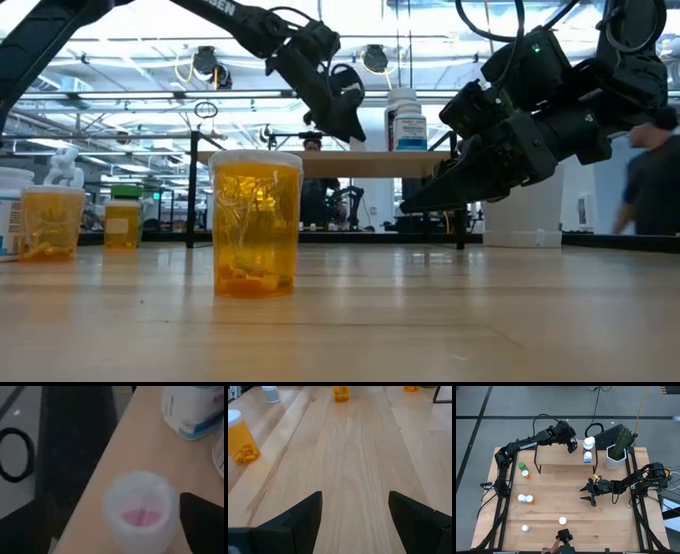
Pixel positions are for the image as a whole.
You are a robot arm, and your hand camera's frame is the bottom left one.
<question>I'd like the distance from the camera to the surface at (197, 403). No need to be exact.</question>
<answer>Approx. 0.15 metres.</answer>
<question>camera to the surface at (194, 423) longer than camera to the surface at (23, 528)? (yes/no)</question>
<answer>Yes.</answer>
<question>Which of the surface at (10, 509) or the surface at (26, 544) is the shorter distance from the camera?</question>
<answer>The surface at (26, 544).</answer>
